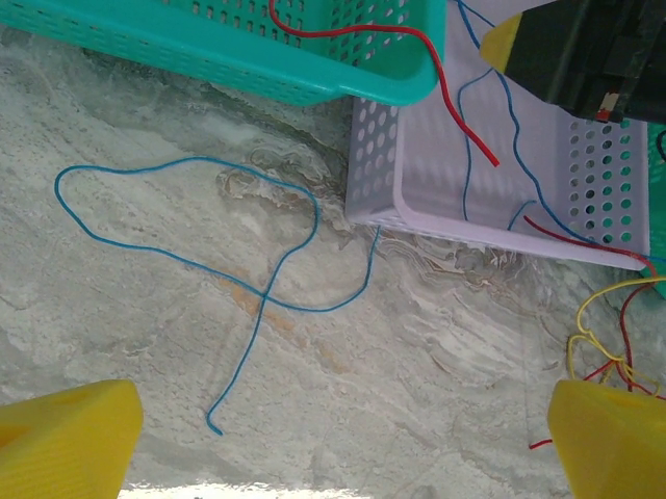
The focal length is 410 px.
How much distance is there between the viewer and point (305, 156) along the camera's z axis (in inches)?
11.64

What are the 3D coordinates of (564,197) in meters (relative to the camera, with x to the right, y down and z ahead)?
(0.225, -0.053, 0.403)

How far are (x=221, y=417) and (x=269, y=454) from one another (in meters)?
0.042

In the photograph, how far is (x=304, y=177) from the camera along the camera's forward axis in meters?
0.294

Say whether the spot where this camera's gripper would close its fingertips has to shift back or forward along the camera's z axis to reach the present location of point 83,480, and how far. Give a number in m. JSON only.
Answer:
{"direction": "back", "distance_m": 0.017}

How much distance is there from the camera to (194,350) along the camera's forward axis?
0.252 metres

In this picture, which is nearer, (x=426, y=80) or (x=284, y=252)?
(x=426, y=80)

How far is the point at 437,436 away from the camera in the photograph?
326 millimetres

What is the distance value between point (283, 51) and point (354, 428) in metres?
0.249

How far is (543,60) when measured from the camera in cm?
24.0

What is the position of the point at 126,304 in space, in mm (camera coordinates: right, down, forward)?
(-124, 32, 237)

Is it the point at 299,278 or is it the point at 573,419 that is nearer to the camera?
the point at 573,419

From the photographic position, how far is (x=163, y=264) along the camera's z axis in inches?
9.77

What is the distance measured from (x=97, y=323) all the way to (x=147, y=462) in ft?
0.281

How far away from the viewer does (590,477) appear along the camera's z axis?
80mm

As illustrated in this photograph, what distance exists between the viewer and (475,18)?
38.1 centimetres

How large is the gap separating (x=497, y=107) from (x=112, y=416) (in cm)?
39.7

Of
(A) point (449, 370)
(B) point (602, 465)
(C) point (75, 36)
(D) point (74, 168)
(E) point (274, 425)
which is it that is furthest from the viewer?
(A) point (449, 370)

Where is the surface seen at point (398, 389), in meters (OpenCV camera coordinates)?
(0.046, 0.107, 0.314)

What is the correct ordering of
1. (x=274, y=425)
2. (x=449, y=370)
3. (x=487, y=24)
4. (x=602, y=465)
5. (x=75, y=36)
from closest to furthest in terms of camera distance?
(x=602, y=465)
(x=75, y=36)
(x=274, y=425)
(x=449, y=370)
(x=487, y=24)

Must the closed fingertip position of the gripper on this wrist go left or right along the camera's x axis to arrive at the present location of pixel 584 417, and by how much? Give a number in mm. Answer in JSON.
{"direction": "right", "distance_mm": 48}

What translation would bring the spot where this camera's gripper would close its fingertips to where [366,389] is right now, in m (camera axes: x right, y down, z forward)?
(0.020, 0.068, 0.209)

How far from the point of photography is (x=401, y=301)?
0.321 meters

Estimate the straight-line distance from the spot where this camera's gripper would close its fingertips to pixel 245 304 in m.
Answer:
0.185

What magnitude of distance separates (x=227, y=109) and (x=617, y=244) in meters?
0.340

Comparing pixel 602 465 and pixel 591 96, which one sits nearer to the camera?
pixel 602 465

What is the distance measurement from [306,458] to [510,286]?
0.233 meters
